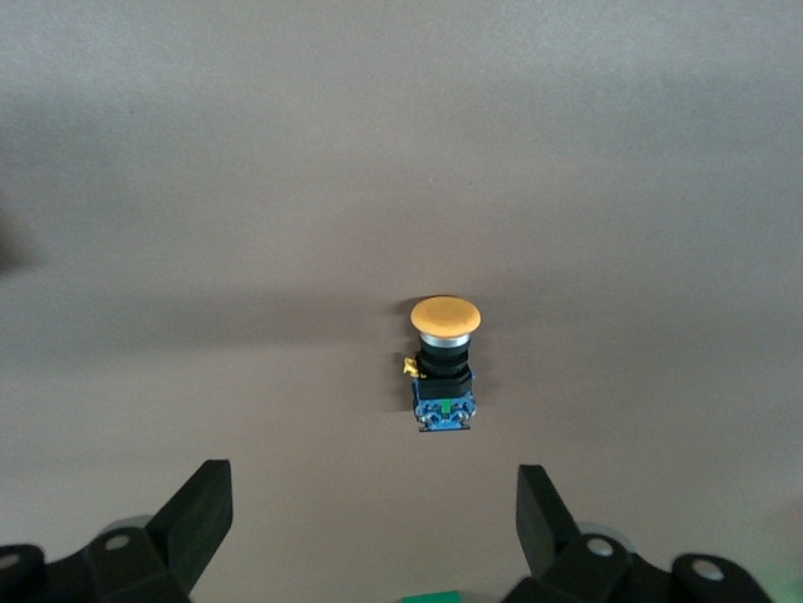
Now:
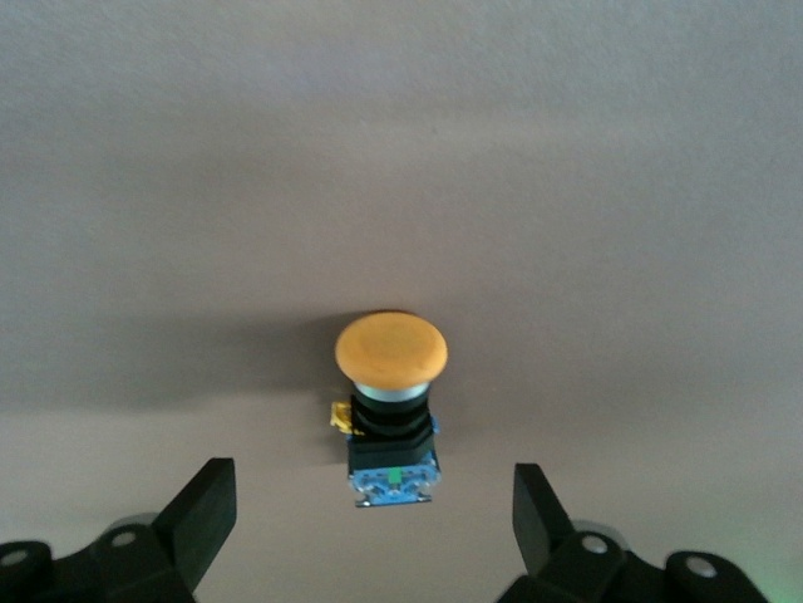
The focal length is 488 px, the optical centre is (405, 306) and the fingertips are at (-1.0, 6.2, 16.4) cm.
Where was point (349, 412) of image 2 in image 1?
[416, 363]
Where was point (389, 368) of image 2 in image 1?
[444, 324]
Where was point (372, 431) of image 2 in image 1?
[431, 372]
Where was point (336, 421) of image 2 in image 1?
[408, 368]
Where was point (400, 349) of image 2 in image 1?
[451, 314]
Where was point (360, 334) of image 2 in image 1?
[426, 307]
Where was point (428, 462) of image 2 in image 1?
[468, 397]
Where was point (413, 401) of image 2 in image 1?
[459, 348]
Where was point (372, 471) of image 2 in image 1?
[431, 402]
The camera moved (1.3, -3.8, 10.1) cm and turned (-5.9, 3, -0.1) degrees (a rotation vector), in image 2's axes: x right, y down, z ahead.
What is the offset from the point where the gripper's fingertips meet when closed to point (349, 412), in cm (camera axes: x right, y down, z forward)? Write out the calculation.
In image 1: (416, 363)
Lens distortion: small
Without the rotation = (416, 363) rotated by (5.9, -3, 0.1) degrees = (390, 312)
Parallax in y = 312 − 412 = -100 px
Pixels from centre = 312 − 306 = 6 px
Depth = (focal length × move down − pixels from centre × move ahead) / parallax = (488 × (-3.8) − 6 × 10.1) / (-100) = (-1854.4 − 60.6) / (-100) = -1915 / (-100) = 19.1 cm
Right of the camera = (x − centre x) × depth / focal length = (349 − 405) × 19.1 / 488 = -2.2 cm
Down from the camera = (y − centre y) × depth / focal length = (412 − 306) × 19.1 / 488 = 4.1 cm
Offset = (right, down, depth) − fingertips = (-2.2, 4.1, 19.1) − (-1.0, 6.2, 16.4) = (-1.2, -2.1, 2.7) cm
Between the fingers? no
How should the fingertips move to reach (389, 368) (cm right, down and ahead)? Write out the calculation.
In image 1: (444, 324)
Lens distortion: small
Without the rotation = (444, 324) rotated by (5.9, -3, 0.1) degrees = (418, 274)
Parallax in y = 274 − 368 = -94 px
Pixels from centre = 274 − 306 = -32 px
Depth = (focal length × move down − pixels from centre × move ahead) / parallax = (488 × (-3.8) − (-32) × 10.1) / (-94) = (-1854.4 − (-323.2)) / (-94) = -1531.2 / (-94) = 16.3 cm
Right of the camera = (x − centre x) × depth / focal length = (389 − 405) × 16.3 / 488 = -0.5 cm
Down from the camera = (y − centre y) × depth / focal length = (368 − 306) × 16.3 / 488 = 2.1 cm
Offset = (right, down, depth) − fingertips = (-0.5, 2.1, 16.3) − (-1.0, 6.2, 16.4) = (0.5, -4.1, -0.1) cm
Between the fingers? no
